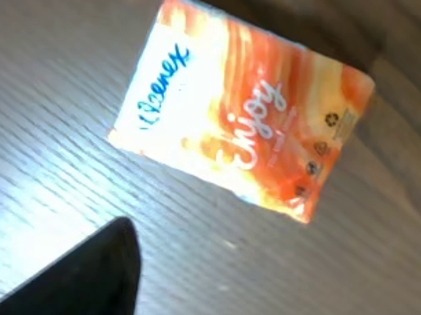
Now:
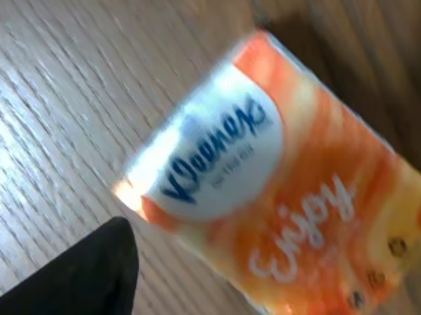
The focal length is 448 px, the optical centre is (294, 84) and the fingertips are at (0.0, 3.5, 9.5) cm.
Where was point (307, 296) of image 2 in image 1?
[272, 175]
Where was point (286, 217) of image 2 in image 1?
[235, 121]
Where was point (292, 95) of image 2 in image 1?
[205, 30]
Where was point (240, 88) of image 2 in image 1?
[167, 39]
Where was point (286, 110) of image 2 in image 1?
[204, 42]
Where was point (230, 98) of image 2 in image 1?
[163, 48]
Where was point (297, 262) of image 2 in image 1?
[256, 152]
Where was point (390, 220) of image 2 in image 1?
[319, 101]
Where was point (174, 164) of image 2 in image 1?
[139, 106]
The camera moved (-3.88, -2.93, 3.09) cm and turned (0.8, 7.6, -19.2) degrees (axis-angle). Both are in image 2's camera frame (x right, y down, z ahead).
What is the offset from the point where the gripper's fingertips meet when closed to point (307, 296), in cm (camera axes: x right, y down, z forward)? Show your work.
Match in image 1: (272, 175)
Lens distortion: small
Corrected for the turn = (272, 175) rotated by (-0.8, -7.6, 19.2) degrees = (182, 161)
Shift in y = 161 - 296 = -135 px
Pixels from centre = 161 - 84 = 77 px
Depth = (focal length * move down - pixels from centre * move ahead) / shift = (448 * (-2.93) - 77 * 3.09) / (-135) = (-1312.64 - 237.93) / (-135) = -1550.57 / (-135) = 11.5 cm
Right of the camera = (x - centre x) * depth / focal length = (307 - 294) * 11.5 / 448 = 0.3 cm
Down from the camera = (y - centre y) * depth / focal length = (296 - 84) * 11.5 / 448 = 5.4 cm
Offset = (right, down, depth) - fingertips = (0.3, 5.4, 11.5) - (0.0, 3.5, 9.5) = (0.3, 1.9, 2.0) cm
Between the fingers? no
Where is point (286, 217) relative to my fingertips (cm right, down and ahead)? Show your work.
Match in image 1: (235, 121)
Lens distortion: small
Corrected for the turn = (235, 121) rotated by (-0.8, -7.6, 19.2) degrees = (164, 96)
Shift in x = 164 - 286 = -122 px
Pixels from centre = 164 - 294 = -130 px
Depth = (focal length * move right - pixels from centre * move ahead) / shift = (448 * (-3.88) - (-130) * 3.09) / (-122) = (-1738.24 - (-401.7)) / (-122) = -1336.54 / (-122) = 11.0 cm
Right of the camera = (x - centre x) * depth / focal length = (286 - 294) * 11.0 / 448 = -0.2 cm
Down from the camera = (y - centre y) * depth / focal length = (217 - 84) * 11.0 / 448 = 3.3 cm
Offset = (right, down, depth) - fingertips = (-0.2, 3.3, 11.0) - (0.0, 3.5, 9.5) = (-0.2, -0.2, 1.5) cm
Between the fingers? maybe
